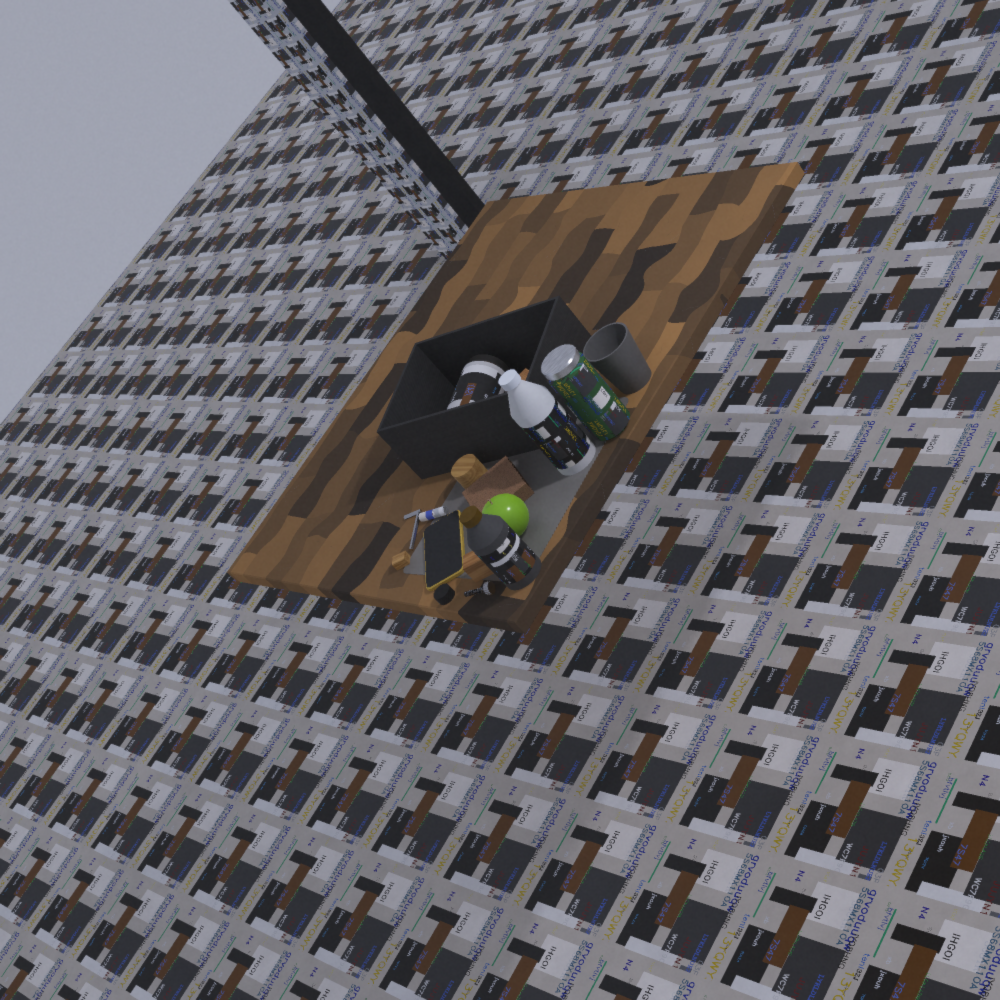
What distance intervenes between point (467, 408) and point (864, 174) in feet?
6.51

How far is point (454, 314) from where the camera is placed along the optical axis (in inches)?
114.18

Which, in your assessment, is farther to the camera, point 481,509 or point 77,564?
point 77,564

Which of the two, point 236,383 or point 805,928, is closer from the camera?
point 805,928

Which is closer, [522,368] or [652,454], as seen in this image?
[522,368]

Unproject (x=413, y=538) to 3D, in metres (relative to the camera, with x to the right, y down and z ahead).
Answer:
(-0.135, 0.060, 2.490)

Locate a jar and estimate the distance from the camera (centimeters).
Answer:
(585, 392), 229.2 centimeters

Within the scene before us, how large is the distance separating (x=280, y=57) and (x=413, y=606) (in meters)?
2.61

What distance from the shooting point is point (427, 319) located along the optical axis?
2.95 meters

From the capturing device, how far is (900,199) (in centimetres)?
385.7

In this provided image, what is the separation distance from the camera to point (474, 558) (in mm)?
2304

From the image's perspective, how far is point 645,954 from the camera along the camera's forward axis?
2.85 m

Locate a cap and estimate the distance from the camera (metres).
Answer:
[444,594], 2.327 metres

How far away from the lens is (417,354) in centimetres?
264.1

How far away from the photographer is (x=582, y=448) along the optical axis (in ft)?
7.66

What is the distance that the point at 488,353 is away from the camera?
2.61 metres

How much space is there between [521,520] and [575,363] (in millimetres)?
238

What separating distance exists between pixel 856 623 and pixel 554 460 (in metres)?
0.98

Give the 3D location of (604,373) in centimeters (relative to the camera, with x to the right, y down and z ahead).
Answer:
(15.5, -18.8, 237.5)
